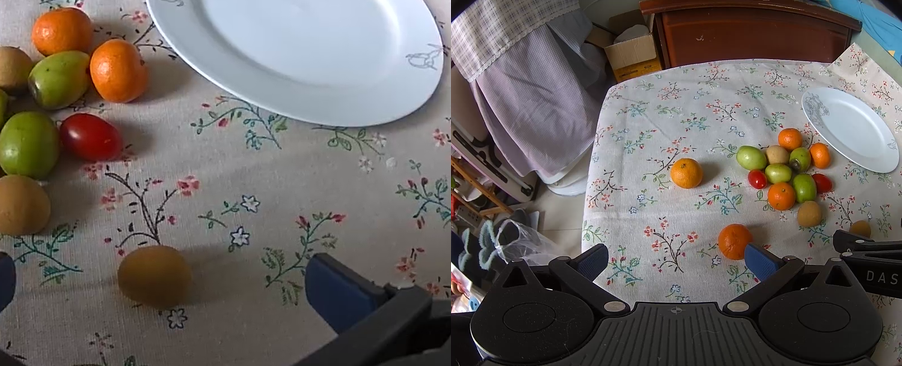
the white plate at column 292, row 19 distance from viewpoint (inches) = 11
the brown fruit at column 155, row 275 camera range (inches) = 7
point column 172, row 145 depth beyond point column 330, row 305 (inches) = 4
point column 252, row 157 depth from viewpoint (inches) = 9
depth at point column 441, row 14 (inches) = 12
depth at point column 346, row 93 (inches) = 10
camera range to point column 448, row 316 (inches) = 3
